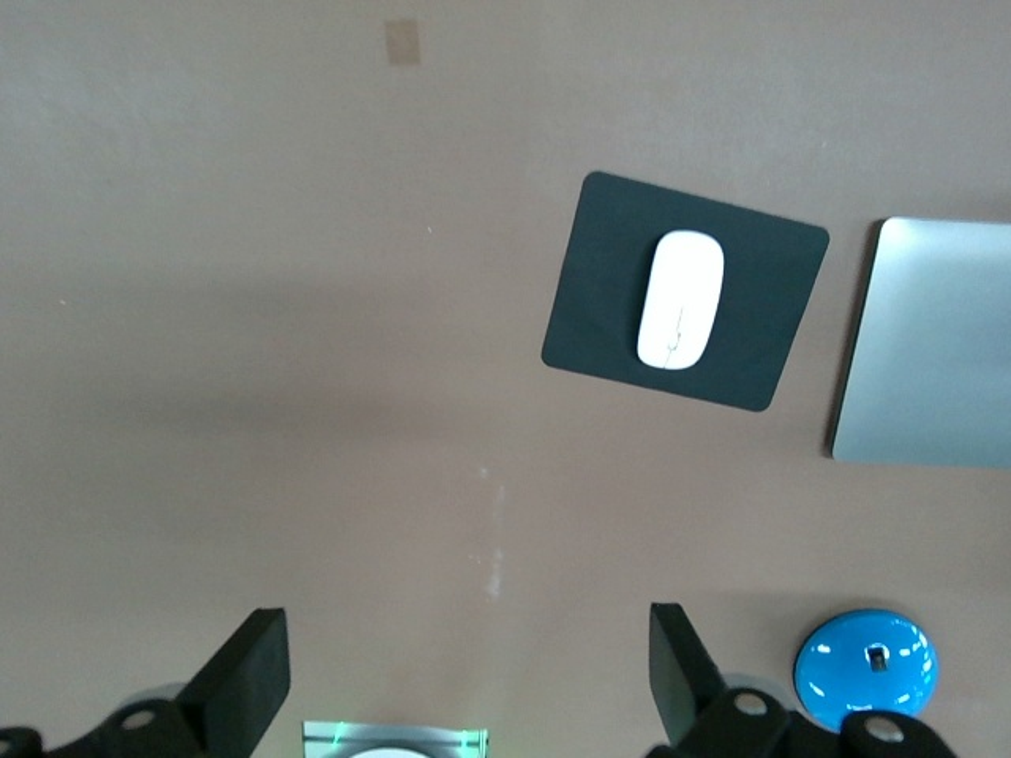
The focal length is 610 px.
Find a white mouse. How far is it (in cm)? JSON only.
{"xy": [686, 275], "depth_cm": 48.4}
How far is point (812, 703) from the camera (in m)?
0.618
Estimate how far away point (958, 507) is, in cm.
57.2
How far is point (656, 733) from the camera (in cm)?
64.5
